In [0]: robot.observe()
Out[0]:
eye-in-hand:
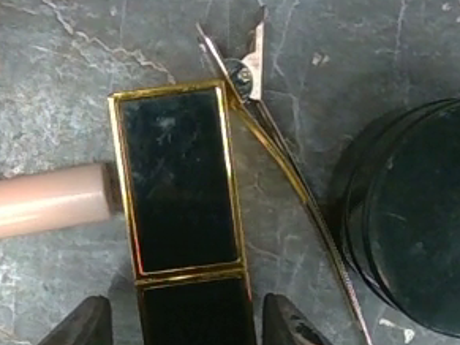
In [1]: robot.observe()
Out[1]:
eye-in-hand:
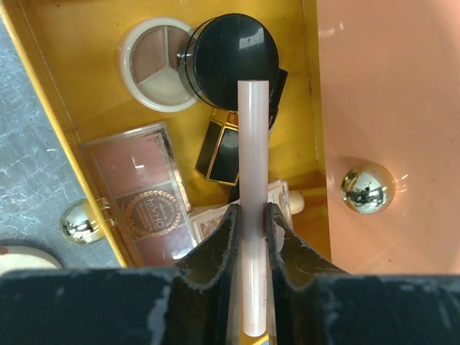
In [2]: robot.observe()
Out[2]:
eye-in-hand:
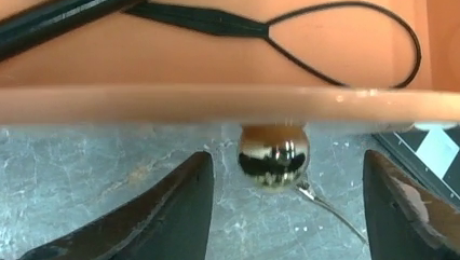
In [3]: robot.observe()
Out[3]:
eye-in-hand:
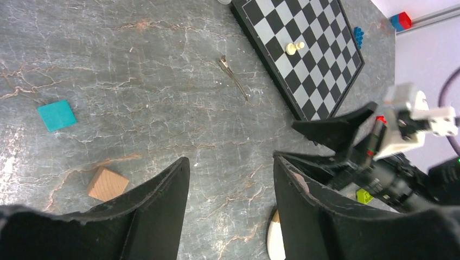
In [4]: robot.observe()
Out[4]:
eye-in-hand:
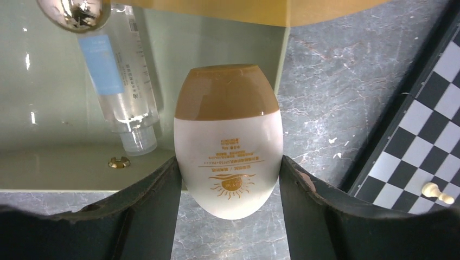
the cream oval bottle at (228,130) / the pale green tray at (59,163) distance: 15.7 centimeters
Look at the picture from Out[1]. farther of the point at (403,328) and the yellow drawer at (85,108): the yellow drawer at (85,108)
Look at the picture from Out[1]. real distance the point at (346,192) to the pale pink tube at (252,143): 4.6 centimeters
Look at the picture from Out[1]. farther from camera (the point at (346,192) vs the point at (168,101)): the point at (168,101)
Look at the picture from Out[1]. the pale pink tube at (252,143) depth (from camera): 13.6 centimeters
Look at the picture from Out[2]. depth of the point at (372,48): 19.2 centimeters
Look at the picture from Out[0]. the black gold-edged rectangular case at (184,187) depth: 13.7 centimeters
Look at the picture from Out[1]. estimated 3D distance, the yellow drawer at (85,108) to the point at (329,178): 13.6 centimeters
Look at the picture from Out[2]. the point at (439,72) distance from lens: 19.7 centimeters
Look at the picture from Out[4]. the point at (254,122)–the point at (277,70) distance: 6.8 centimeters
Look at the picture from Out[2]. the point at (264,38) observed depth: 17.8 centimeters
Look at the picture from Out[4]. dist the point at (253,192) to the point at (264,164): 1.8 centimeters
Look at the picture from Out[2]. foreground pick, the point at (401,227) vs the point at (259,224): the point at (401,227)
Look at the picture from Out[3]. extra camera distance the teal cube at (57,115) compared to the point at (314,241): 15.3 centimeters
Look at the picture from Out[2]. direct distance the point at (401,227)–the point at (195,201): 5.2 centimeters
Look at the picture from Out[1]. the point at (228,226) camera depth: 11.2 centimeters
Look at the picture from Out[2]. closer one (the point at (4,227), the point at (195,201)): the point at (195,201)
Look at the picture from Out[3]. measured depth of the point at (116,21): 28.1 centimeters
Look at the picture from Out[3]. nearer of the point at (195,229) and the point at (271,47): the point at (195,229)
